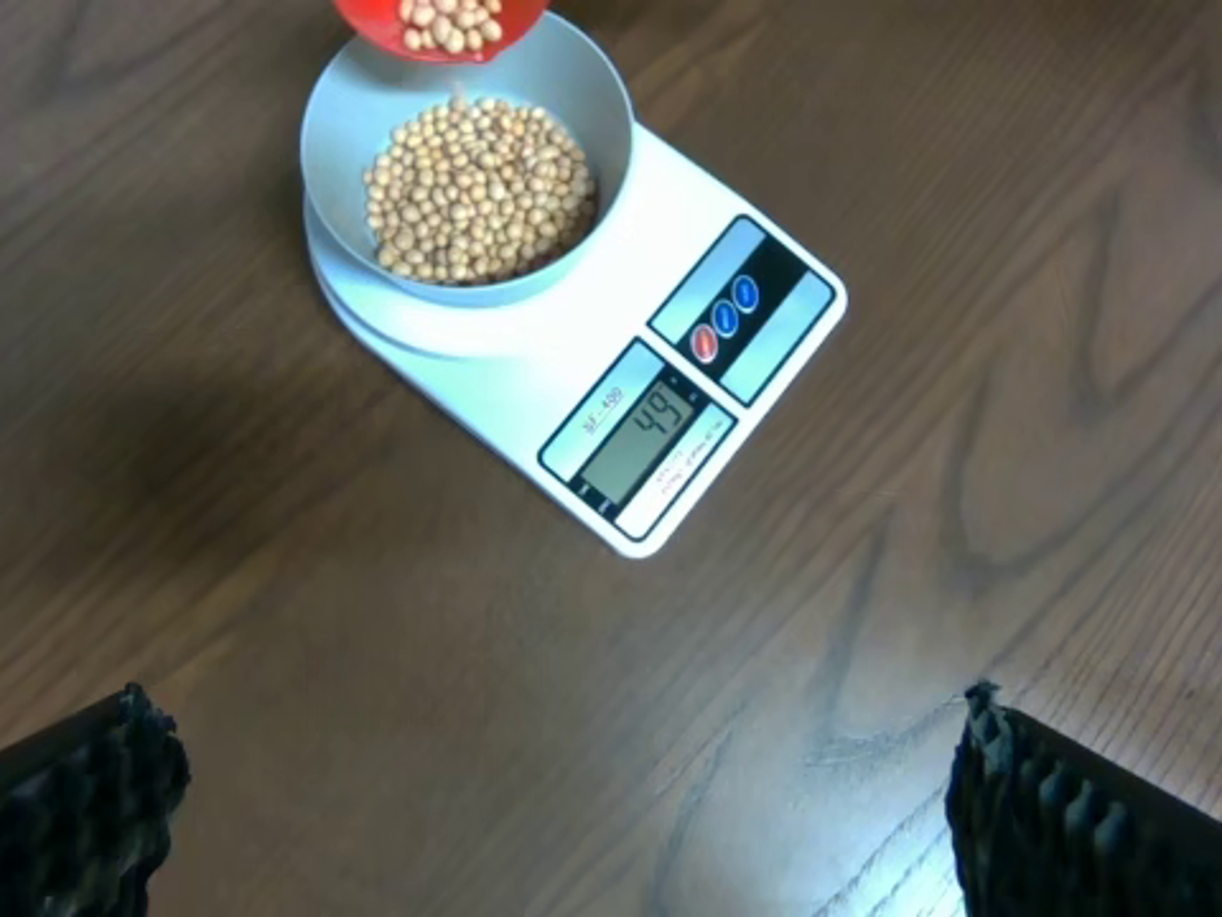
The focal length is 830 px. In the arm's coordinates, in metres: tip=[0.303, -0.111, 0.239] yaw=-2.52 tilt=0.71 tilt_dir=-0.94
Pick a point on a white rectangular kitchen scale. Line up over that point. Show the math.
White rectangular kitchen scale: pixel (612, 380)
Spot straight below the gripper: (571, 694)
Gap right in the image ≈ 0.016 m
Gap up in the image ≈ 0.125 m
Image right, in the arm's axes = (cos(yaw), sin(yaw)) = (cos(-2.52), sin(-2.52)) = (-0.813, -0.582)
Image up, in the arm's axes = (-sin(yaw), cos(yaw)) = (0.582, -0.813)
Move = gap right × image right + gap up × image up = 0.016 × (-0.813, -0.582) + 0.125 × (0.582, -0.813) = (0.060, -0.111) m
Target = tip + move = (0.303, -0.111) + (0.060, -0.111) = (0.363, -0.222) m
Distance to move = √(0.060² + (-0.111)²) = 0.126 m
Already lined up (within 0.02 m)? 0.126 ≥ 0.02, so no
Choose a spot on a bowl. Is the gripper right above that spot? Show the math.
Bowl: pixel (375, 90)
Spot straight below the gripper: (571, 694)
Gap right in the image ≈ -0.078 m
Gap up in the image ≈ 0.227 m
Image right, in the arm's axes = (cos(yaw), sin(yaw)) = (cos(-2.52), sin(-2.52)) = (-0.813, -0.582)
Image up, in the arm's axes = (-sin(yaw), cos(yaw)) = (0.582, -0.813)
Move = gap right × image right + gap up × image up = -0.078 × (-0.813, -0.582) + 0.227 × (0.582, -0.813) = (0.196, -0.139) m
Target = tip + move = (0.303, -0.111) + (0.196, -0.139) = (0.499, -0.250) m
Distance to move = √(0.196² + (-0.139)²) = 0.240 m
Lined up (within 0.02 m)? 0.240 ≥ 0.02, so no
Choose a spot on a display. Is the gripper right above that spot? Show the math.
Display: pixel (658, 416)
Spot straight below the gripper: (571, 694)
Gap right in the image ≈ 0.035 m
Gap up in the image ≈ 0.111 m
Image right, in the arm's axes = (cos(yaw), sin(yaw)) = (cos(-2.52), sin(-2.52)) = (-0.813, -0.582)
Image up, in the arm's axes = (-sin(yaw), cos(yaw)) = (0.582, -0.813)
Move = gap right × image right + gap up × image up = 0.035 × (-0.813, -0.582) + 0.111 × (0.582, -0.813) = (0.036, -0.111) m
Target = tip + move = (0.303, -0.111) + (0.036, -0.111) = (0.339, -0.222) m
Distance to move = √(0.036² + (-0.111)²) = 0.117 m
Lined up (within 0.02 m)? 0.117 ≥ 0.02, so no
